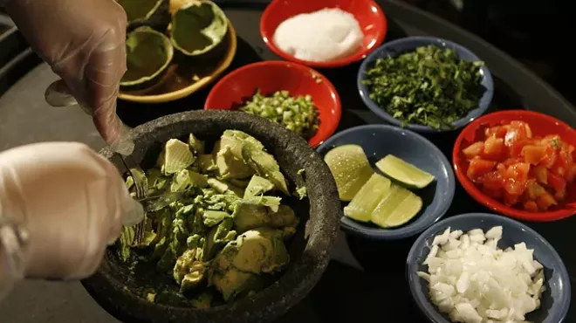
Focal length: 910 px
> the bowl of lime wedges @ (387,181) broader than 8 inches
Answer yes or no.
No
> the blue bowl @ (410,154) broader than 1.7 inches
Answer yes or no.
Yes
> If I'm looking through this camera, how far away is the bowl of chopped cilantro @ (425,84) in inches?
~32.8 inches
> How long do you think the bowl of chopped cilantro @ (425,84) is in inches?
~4.9 inches
